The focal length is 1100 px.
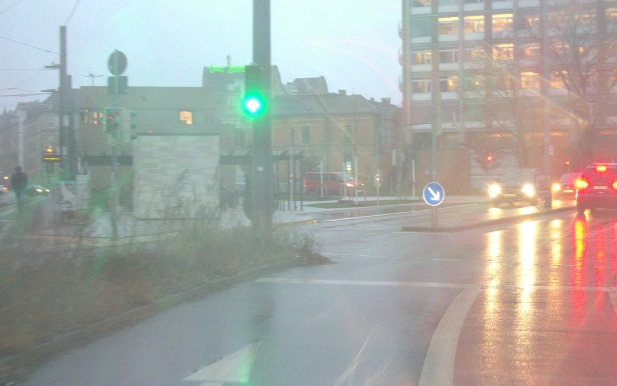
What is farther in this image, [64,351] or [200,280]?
[200,280]

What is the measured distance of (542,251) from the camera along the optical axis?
27735mm

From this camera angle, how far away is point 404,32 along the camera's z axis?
28.1m

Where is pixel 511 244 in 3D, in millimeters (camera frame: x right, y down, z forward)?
(5214, 1394, 27968)

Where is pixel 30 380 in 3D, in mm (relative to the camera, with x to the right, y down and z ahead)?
(-1973, 1360, 7877)

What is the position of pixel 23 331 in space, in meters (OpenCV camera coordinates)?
(-2.29, 1.15, 8.93)

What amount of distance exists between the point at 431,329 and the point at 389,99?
19.5 feet

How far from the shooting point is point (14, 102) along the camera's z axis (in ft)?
78.7

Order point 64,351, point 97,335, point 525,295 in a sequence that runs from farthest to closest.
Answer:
point 525,295 → point 97,335 → point 64,351

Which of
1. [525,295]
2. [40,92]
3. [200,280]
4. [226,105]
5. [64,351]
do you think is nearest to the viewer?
[64,351]

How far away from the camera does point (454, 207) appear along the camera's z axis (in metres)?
28.2

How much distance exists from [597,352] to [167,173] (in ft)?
91.2

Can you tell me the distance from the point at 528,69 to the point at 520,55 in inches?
16.7

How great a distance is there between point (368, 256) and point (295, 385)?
20655 millimetres

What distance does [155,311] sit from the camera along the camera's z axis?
1147 cm

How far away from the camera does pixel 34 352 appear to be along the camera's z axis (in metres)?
8.43

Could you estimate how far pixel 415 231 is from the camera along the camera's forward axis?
28388mm

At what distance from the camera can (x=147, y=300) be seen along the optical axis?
38.3ft

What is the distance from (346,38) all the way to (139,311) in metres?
18.1

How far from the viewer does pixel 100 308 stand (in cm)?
1036

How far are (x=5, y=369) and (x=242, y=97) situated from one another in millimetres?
10615

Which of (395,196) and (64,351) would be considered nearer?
(64,351)

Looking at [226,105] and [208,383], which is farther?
[226,105]
